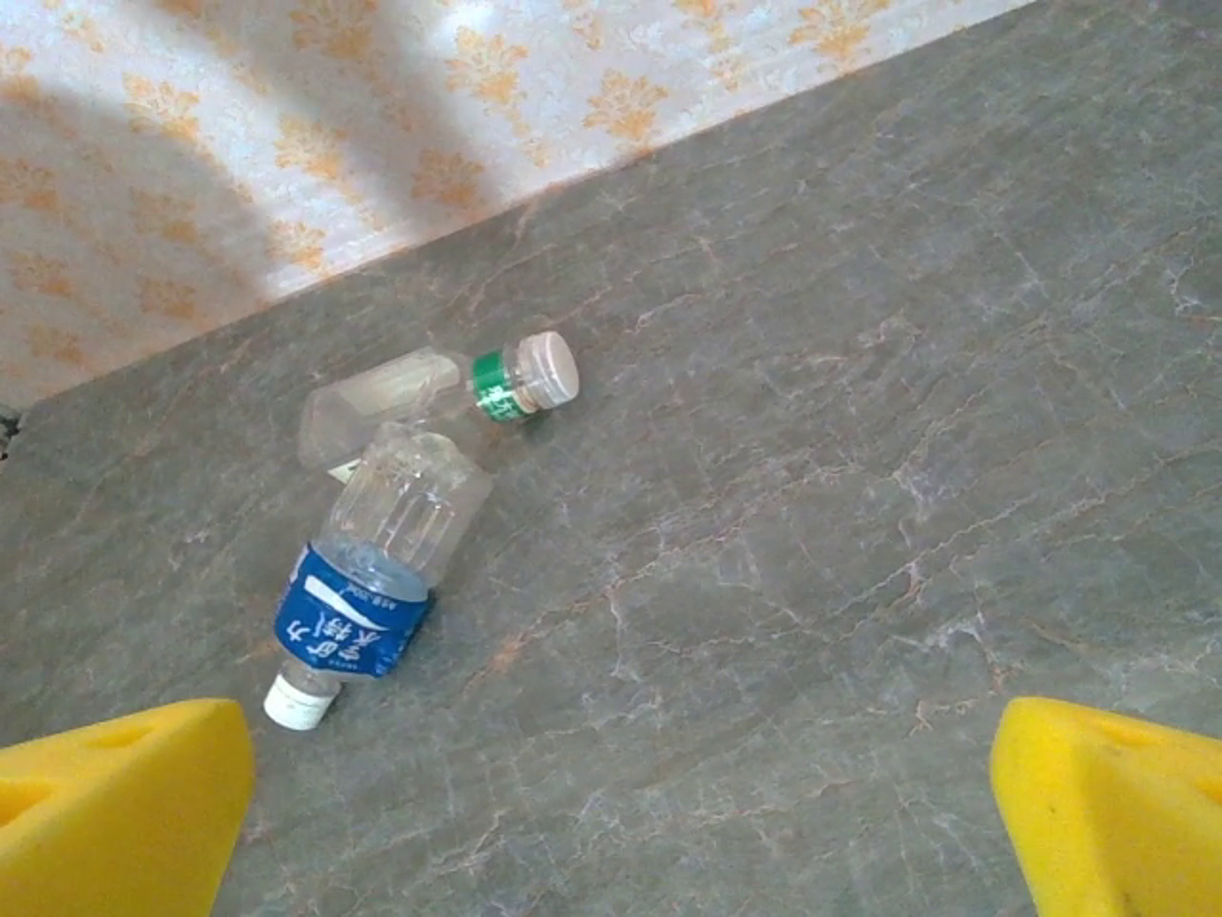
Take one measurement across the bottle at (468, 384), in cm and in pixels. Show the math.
True size ~ 16.4 cm
Edges: (299, 444), (567, 350)
Size in pixels = sqrt((567 - 299)**2 + (444 - 350)**2) = 284 px
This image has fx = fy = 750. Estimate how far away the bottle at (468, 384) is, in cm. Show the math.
Depth = focal length * true size / size in pixels = 750 * 16.4 / 284 = 43.3 cm
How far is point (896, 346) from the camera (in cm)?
37.0
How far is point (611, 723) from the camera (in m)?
0.332
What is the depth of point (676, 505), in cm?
37.5
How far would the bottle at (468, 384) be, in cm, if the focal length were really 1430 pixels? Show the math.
Depth = focal length * true size / size in pixels = 1430 * 16.4 / 284 = 82.6 cm
